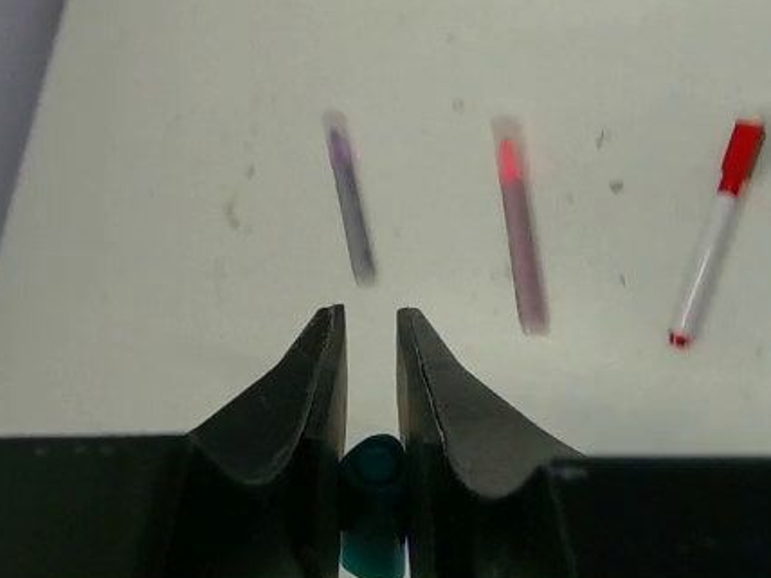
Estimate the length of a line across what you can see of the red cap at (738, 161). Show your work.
True size ≈ 3.3 cm
Opposite edges: (729, 191), (752, 121)
Size in the image = √((752 − 729)² + (191 − 121)²) = 74 px
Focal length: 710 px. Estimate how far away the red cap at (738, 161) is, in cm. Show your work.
Depth = focal length × true size / size in the image = 710 × 3.3 / 74 = 31.7 cm
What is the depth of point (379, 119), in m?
0.45
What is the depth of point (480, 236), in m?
0.39
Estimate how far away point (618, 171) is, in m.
0.35
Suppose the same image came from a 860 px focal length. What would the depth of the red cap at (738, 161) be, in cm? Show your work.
Depth = focal length × true size / size in the image = 860 × 3.3 / 74 = 38.4 cm
